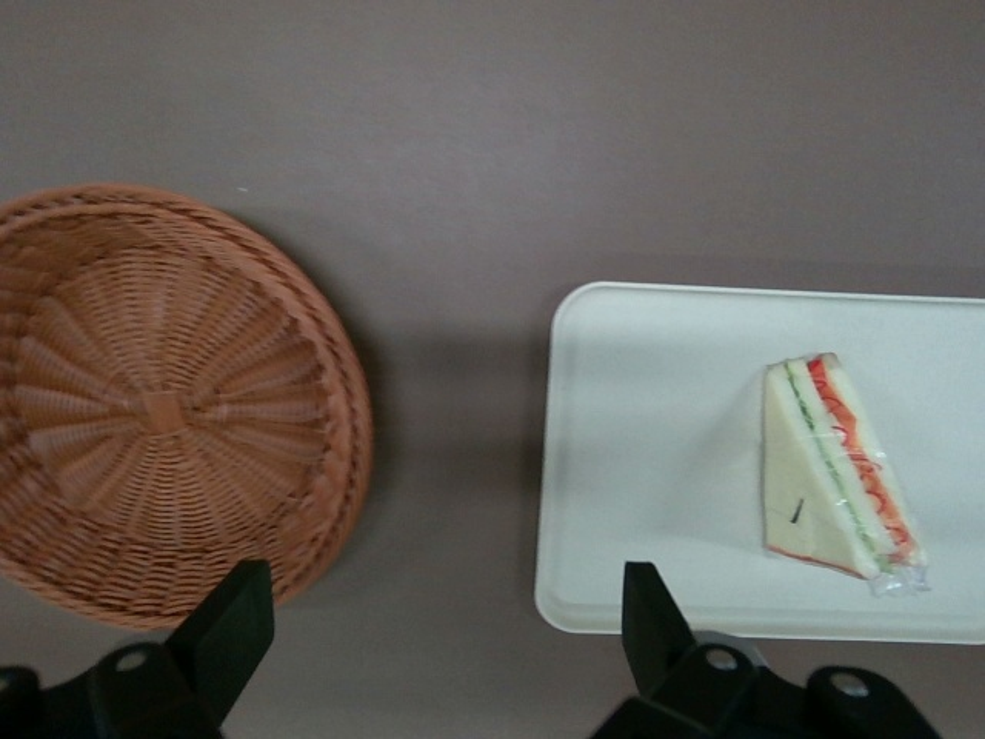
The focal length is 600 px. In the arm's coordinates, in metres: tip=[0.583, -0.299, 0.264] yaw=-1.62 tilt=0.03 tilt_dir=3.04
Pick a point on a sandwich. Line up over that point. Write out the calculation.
Sandwich: at (831, 478)
Spot straight below the gripper: (477, 379)
Error right in the picture ≈ 0.219 m
Error up in the picture ≈ -0.050 m
Picture right, in the arm's axes = (cos(yaw), sin(yaw)) = (cos(-1.62), sin(-1.62)) = (-0.049, -0.999)
Picture up, in the arm's axes = (-sin(yaw), cos(yaw)) = (0.999, -0.049)
Move = error right × picture right + error up × picture up = 0.219 × (-0.049, -0.999) + (-0.050) × (0.999, -0.049) = (-0.061, -0.216) m
Goal = tip + move = (0.583, -0.299) + (-0.061, -0.216) = (0.522, -0.515) m
Length of the move = √((-0.061)² + (-0.216)²) = 0.224 m
Lined up to begin with (within 0.02 m)? 0.224 ≥ 0.02, so no
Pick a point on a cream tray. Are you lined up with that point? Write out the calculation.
Cream tray: at (661, 431)
Spot straight below the gripper: (477, 379)
Error right in the picture ≈ 0.131 m
Error up in the picture ≈ -0.040 m
Picture right, in the arm's axes = (cos(yaw), sin(yaw)) = (cos(-1.62), sin(-1.62)) = (-0.049, -0.999)
Picture up, in the arm's axes = (-sin(yaw), cos(yaw)) = (0.999, -0.049)
Move = error right × picture right + error up × picture up = 0.131 × (-0.049, -0.999) + (-0.040) × (0.999, -0.049) = (-0.046, -0.129) m
Goal = tip + move = (0.583, -0.299) + (-0.046, -0.129) = (0.537, -0.428) m
Length of the move = √((-0.046)² + (-0.129)²) = 0.137 m
Lined up (within 0.02 m)? 0.137 ≥ 0.02, so no
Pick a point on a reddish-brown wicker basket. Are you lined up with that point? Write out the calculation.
Reddish-brown wicker basket: at (156, 402)
Spot straight below the gripper: (477, 379)
Error right in the picture ≈ -0.221 m
Error up in the picture ≈ -0.012 m
Picture right, in the arm's axes = (cos(yaw), sin(yaw)) = (cos(-1.62), sin(-1.62)) = (-0.049, -0.999)
Picture up, in the arm's axes = (-sin(yaw), cos(yaw)) = (0.999, -0.049)
Move = error right × picture right + error up × picture up = -0.221 × (-0.049, -0.999) + (-0.012) × (0.999, -0.049) = (-0.001, 0.221) m
Goal = tip + move = (0.583, -0.299) + (-0.001, 0.221) = (0.582, -0.078) m
Length of the move = √((-0.001)² + 0.221²) = 0.221 m
Lined up (within 0.02 m)? 0.221 ≥ 0.02, so no
